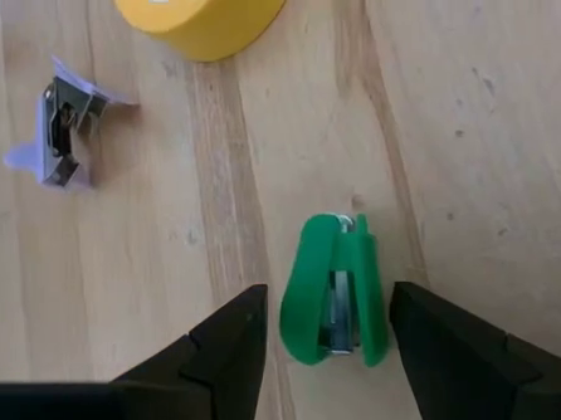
whats the distance to the small green stapler from the gripper fingers
A rough figure will do. Tell me briefly.
Answer:
About 0.01m from the small green stapler.
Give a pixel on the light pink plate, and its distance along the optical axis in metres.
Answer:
I don't see any light pink plate in this image.
